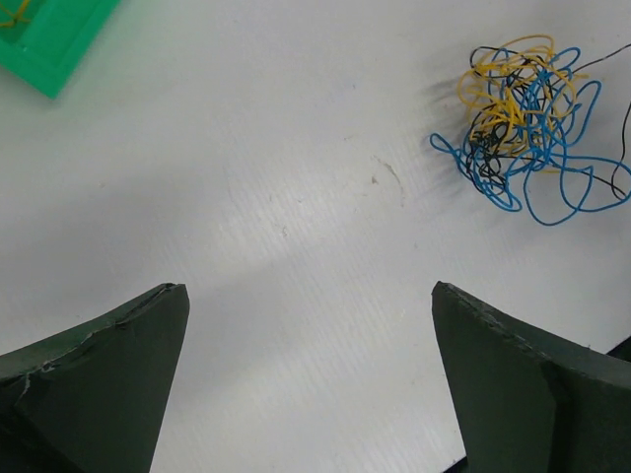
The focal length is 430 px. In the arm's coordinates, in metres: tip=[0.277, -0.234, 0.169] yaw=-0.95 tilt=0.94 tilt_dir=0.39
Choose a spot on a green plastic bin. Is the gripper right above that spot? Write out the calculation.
Green plastic bin: pixel (37, 48)
Spot straight below the gripper: (248, 273)
Gap right in the picture ≈ -0.116 m
Gap up in the picture ≈ 0.118 m
Picture right, in the arm's axes = (cos(yaw), sin(yaw)) = (cos(-0.95), sin(-0.95)) = (0.582, -0.813)
Picture up, in the arm's axes = (-sin(yaw), cos(yaw)) = (0.813, 0.582)
Move = gap right * picture right + gap up * picture up = -0.116 * (0.582, -0.813) + 0.118 * (0.813, 0.582) = (0.028, 0.163) m
Goal = tip + move = (0.277, -0.234) + (0.028, 0.163) = (0.305, -0.071) m
Distance to move = sqrt(0.028^2 + 0.163^2) = 0.165 m
Lined up (within 0.02 m)? 0.165 >= 0.02, so no
